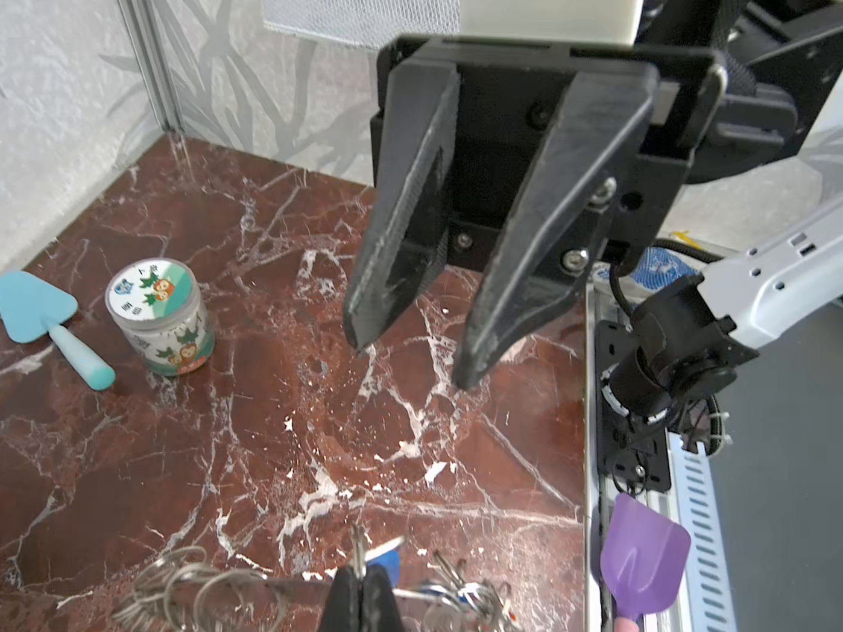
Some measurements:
Prompt: To fix the centring error on the pale blue trowel, should the camera be rotated right or left?
Response: Left

Prompt: If only the right half of the picture were kept, would the pale blue trowel be cropped out?
Response: Yes

